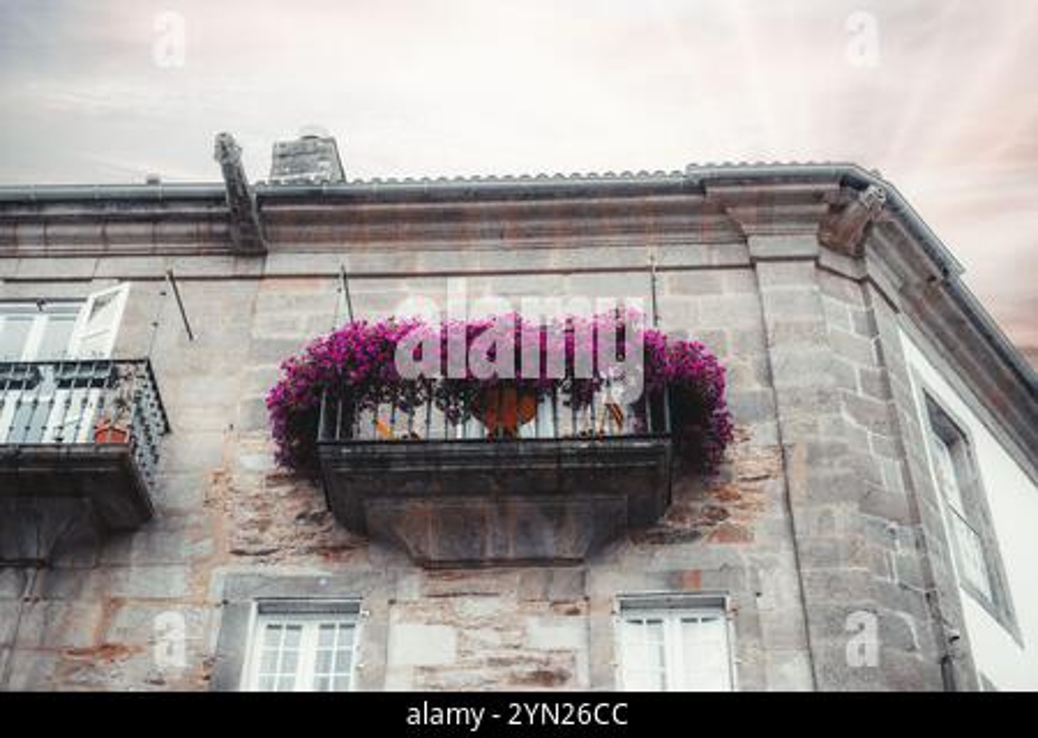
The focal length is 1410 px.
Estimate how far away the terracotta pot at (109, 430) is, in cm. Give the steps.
Edge pixels: (94, 432), (129, 432)
Actual size ≈ 24.2 cm
Apparent size = 129 − 94 = 35 px
Depth = focal length × actual size / apparent size = 1410 × 24.2 / 35 = 974.9 cm
